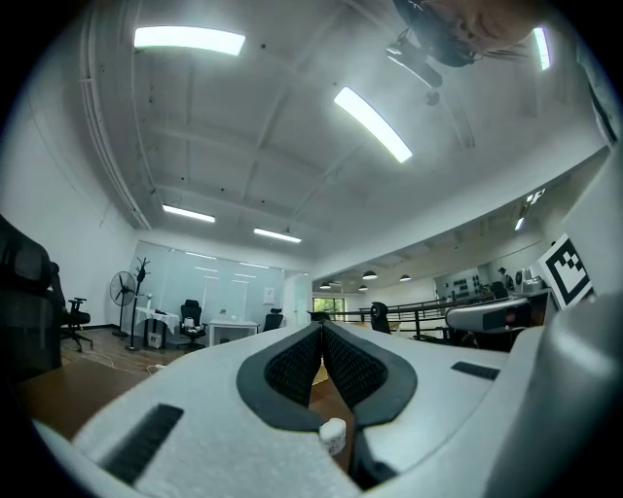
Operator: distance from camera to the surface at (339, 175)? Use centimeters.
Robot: 302.9 cm
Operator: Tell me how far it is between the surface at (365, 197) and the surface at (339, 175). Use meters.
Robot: 1.072 m
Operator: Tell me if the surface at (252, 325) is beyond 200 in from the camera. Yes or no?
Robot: no
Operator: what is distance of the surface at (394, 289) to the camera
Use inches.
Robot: 273.5 in
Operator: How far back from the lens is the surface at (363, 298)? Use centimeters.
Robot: 736.7 cm
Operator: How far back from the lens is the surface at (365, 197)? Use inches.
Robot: 145.3 in
